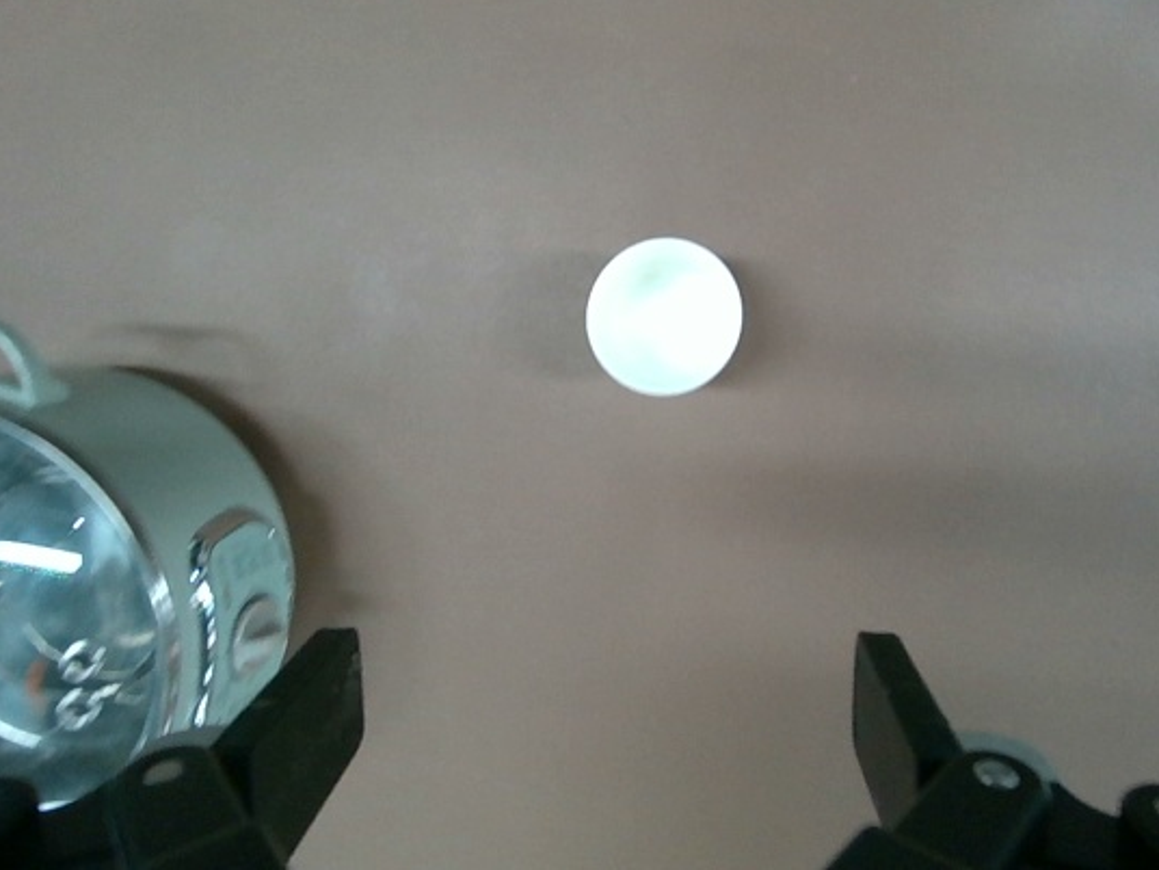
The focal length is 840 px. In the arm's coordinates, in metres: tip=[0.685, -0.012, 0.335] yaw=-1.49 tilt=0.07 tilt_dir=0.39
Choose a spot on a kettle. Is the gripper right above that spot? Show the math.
Kettle: at (81, 578)
Going straight down, the gripper lands at: (656, 452)
Gap right in the image ~ -0.313 m
Gap up in the image ~ -0.058 m
Image right, in the arm's axes = (cos(yaw), sin(yaw)) = (cos(-1.49), sin(-1.49)) = (0.081, -0.997)
Image up, in the arm's axes = (-sin(yaw), cos(yaw)) = (0.997, 0.081)
Move = gap right * image right + gap up * image up = -0.313 * (0.081, -0.997) + (-0.058) * (0.997, 0.081) = (-0.083, 0.307) m
Goal = tip + move = (0.685, -0.012) + (-0.083, 0.307) = (0.602, 0.295) m
Length of the move = sqrt((-0.083)**2 + 0.307**2) = 0.318 m
Lined up (within 0.02 m)? 0.318 >= 0.02, so no
